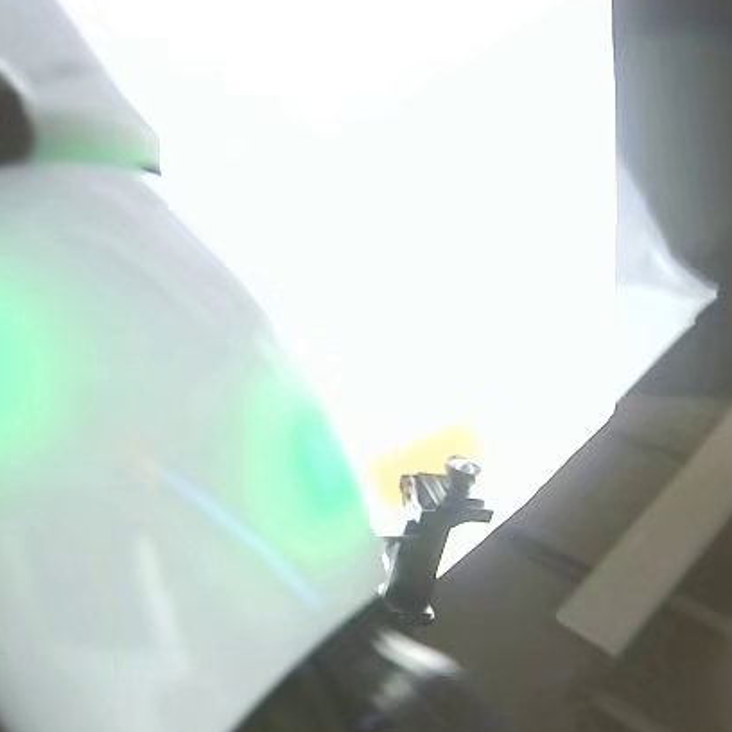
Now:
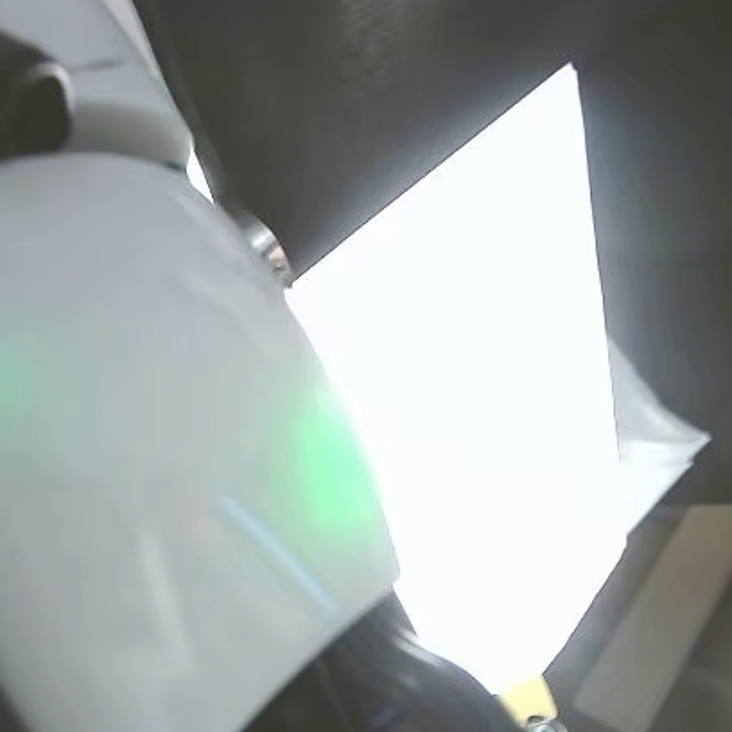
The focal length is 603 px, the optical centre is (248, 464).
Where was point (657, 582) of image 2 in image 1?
[660, 507]
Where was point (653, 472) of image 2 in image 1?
[655, 327]
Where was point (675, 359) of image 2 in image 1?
[693, 196]
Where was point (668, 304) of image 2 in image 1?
[694, 125]
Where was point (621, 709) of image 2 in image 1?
[604, 625]
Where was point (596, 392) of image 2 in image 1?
[596, 212]
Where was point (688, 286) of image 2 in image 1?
[721, 103]
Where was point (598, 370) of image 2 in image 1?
[600, 187]
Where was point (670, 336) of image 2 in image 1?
[690, 166]
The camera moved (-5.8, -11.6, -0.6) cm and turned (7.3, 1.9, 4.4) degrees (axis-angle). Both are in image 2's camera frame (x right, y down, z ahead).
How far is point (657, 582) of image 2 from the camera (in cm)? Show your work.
Match in image 1: (660, 507)
Lens distortion: too large to triangulate
Depth ≈ 209.5 cm
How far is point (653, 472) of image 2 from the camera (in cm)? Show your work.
Match in image 1: (655, 327)
Lens distortion: too large to triangulate
Depth ≈ 69.1 cm
